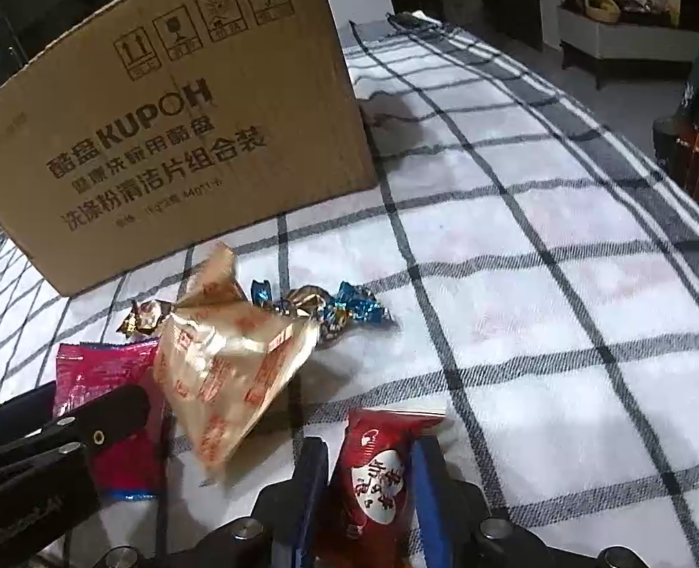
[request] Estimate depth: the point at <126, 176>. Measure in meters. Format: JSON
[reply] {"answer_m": 0.202}
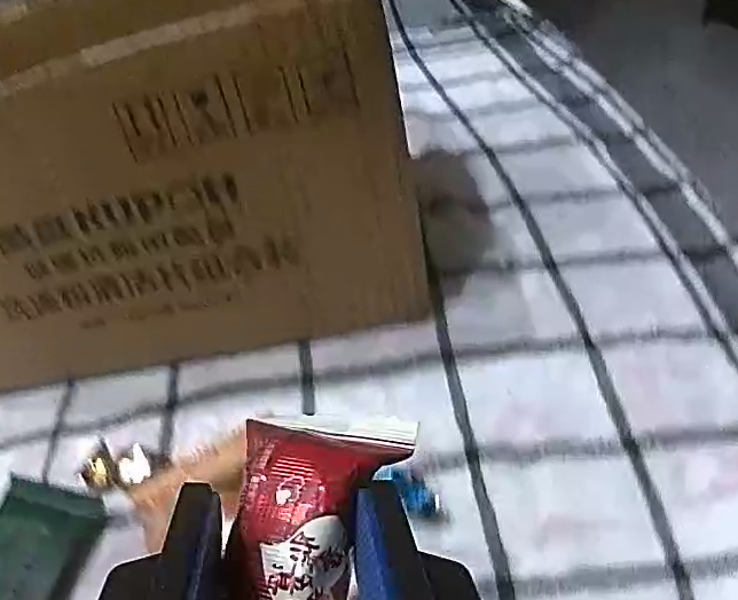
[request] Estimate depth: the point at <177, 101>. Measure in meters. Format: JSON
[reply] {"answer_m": 0.224}
